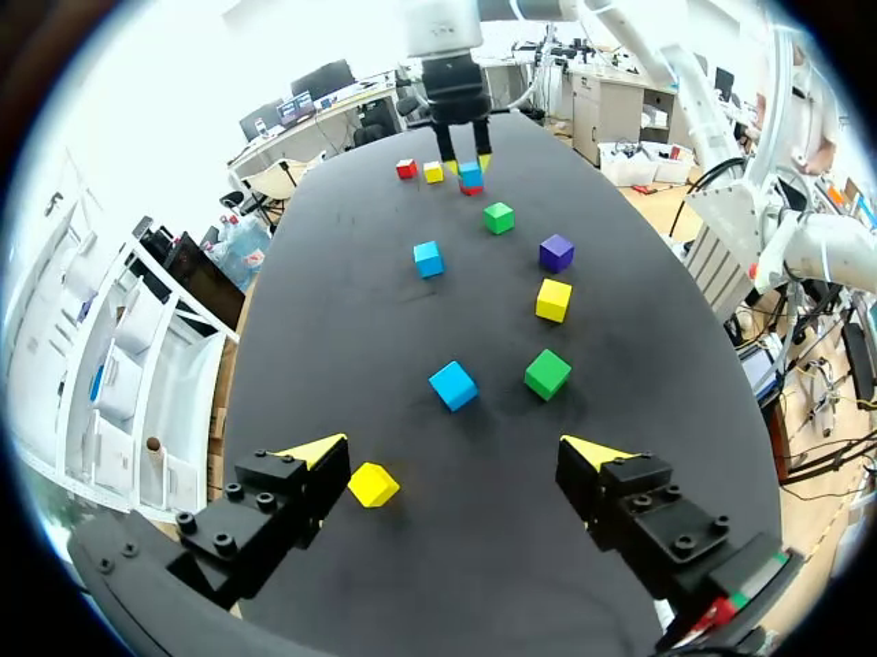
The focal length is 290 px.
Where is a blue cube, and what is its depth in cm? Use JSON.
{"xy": [455, 386], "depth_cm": 25.4}
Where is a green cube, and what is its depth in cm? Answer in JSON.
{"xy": [546, 372], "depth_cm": 24.3}
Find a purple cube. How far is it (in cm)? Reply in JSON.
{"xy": [555, 252], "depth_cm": 30.8}
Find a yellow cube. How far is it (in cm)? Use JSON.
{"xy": [552, 301], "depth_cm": 27.7}
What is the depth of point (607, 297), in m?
0.299
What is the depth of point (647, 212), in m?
1.388
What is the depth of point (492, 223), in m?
0.373
